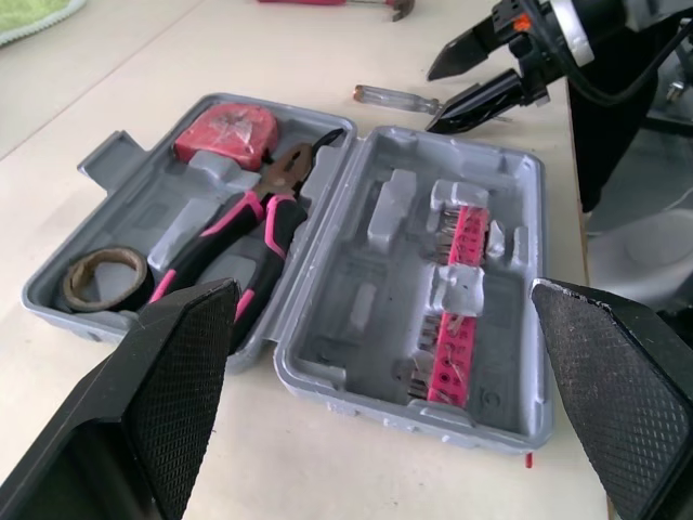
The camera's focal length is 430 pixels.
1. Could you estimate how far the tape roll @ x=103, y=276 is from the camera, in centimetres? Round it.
22 centimetres, roughly.
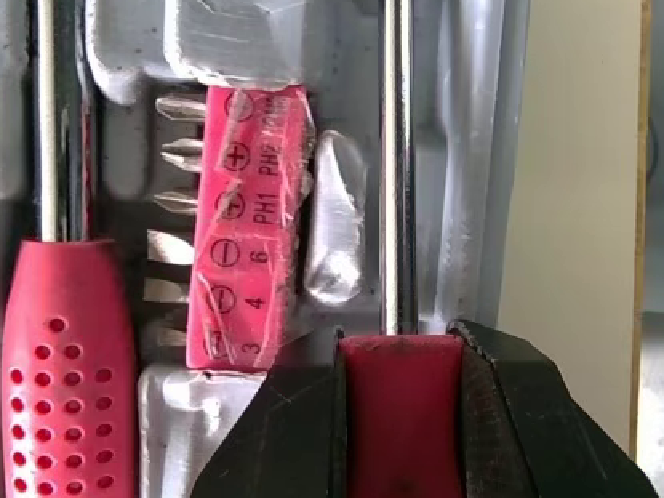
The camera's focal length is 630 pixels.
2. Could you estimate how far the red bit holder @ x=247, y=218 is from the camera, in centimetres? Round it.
10 centimetres, roughly.
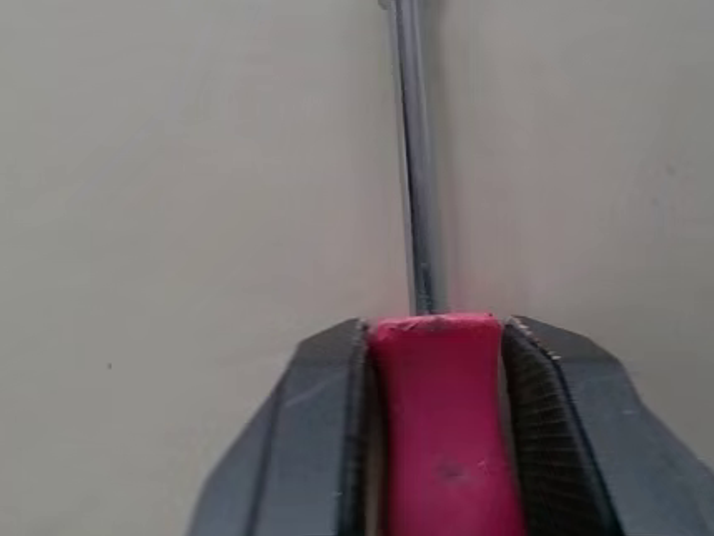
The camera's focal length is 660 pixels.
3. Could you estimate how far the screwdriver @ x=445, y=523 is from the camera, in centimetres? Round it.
8 centimetres, roughly.
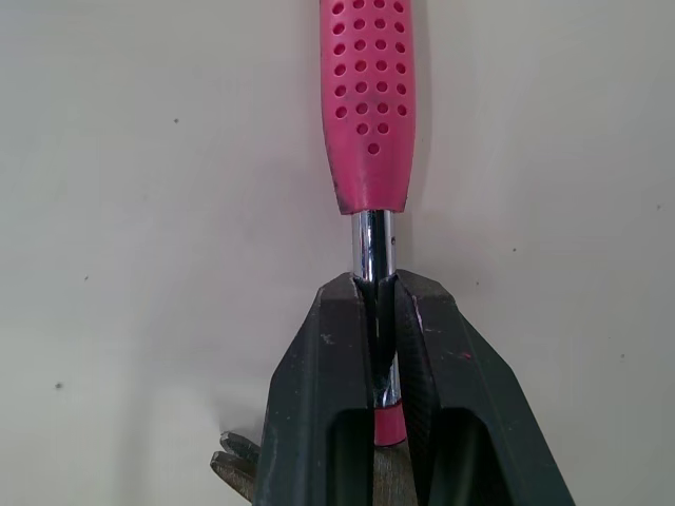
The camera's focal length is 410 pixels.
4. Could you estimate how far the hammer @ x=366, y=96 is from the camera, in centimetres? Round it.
10 centimetres, roughly.
